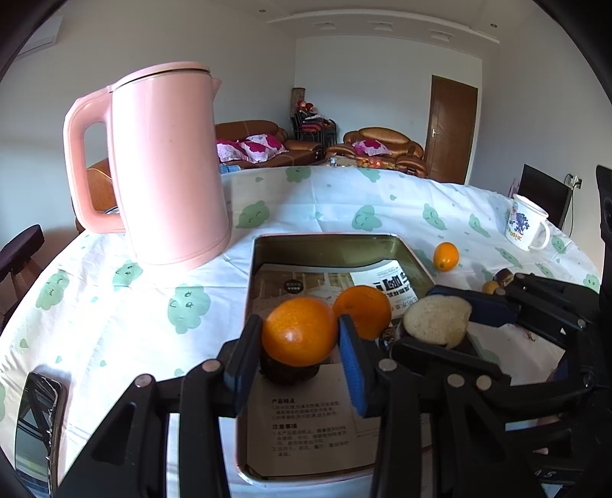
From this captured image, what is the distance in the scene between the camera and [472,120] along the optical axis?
8.742ft

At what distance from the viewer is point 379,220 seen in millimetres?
358

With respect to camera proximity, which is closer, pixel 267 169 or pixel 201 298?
pixel 201 298

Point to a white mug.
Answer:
[526, 226]

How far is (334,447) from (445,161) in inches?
179.05

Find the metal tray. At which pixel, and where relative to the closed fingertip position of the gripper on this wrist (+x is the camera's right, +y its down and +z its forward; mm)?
[329, 245], offset (30, -51, 104)

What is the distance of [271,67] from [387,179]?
4140mm

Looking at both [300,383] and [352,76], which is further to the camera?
[352,76]

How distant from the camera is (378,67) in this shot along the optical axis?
2.89m

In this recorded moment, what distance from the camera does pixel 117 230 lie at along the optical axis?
212mm

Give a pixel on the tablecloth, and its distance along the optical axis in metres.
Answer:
[134,330], 0.170 metres

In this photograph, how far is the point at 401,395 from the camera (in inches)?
2.37

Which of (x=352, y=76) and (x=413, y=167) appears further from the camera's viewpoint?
(x=352, y=76)

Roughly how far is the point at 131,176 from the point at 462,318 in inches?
11.28

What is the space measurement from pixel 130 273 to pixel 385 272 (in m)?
0.30

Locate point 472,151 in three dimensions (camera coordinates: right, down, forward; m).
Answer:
(3.085, -1.959, 2.964)

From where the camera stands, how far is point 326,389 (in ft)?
0.47

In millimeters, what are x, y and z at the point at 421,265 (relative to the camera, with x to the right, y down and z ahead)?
(107, 3, 187)

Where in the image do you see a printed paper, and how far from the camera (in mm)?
[306, 429], 118 mm

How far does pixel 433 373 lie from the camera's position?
79mm

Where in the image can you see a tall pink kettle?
(164, 165)

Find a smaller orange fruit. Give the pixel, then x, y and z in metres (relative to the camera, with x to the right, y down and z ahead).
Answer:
(445, 256), at (0.177, -0.007, 0.244)

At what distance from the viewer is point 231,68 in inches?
90.95
